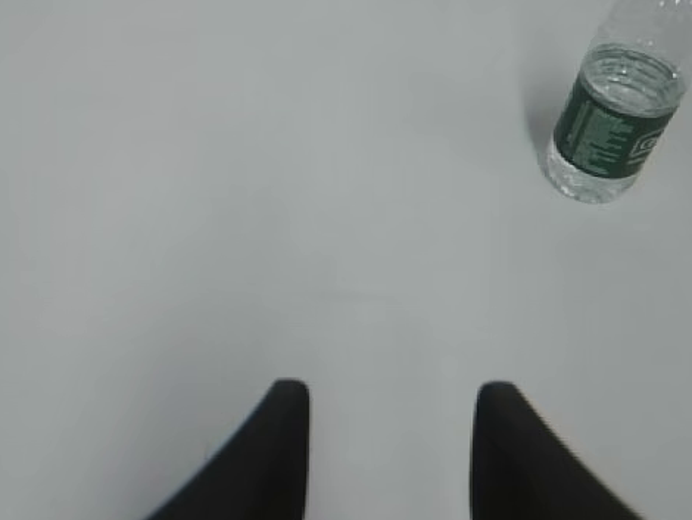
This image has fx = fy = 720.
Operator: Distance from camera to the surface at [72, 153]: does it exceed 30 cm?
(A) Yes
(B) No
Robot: (A)
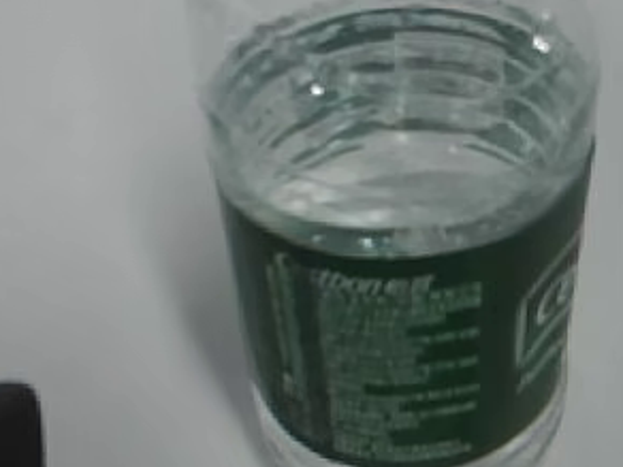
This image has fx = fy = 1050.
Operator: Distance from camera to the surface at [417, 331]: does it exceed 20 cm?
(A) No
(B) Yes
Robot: (A)
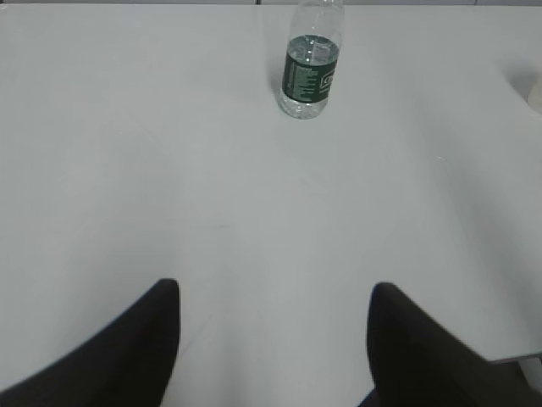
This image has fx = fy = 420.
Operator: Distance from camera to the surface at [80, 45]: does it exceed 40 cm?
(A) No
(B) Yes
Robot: (B)
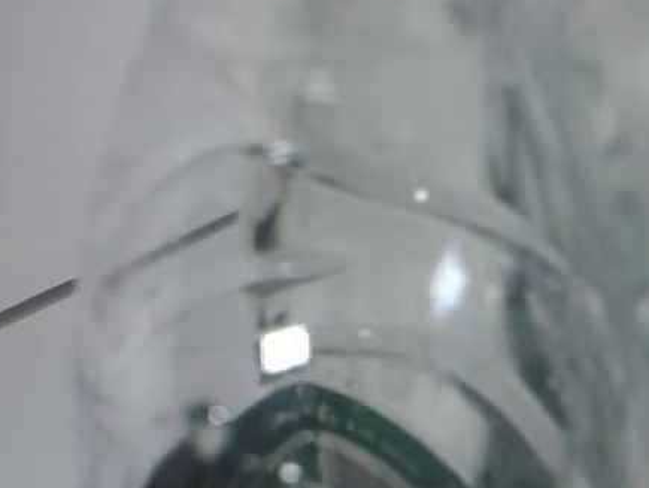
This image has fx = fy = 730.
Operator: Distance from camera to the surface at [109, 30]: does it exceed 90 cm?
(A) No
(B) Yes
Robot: (A)
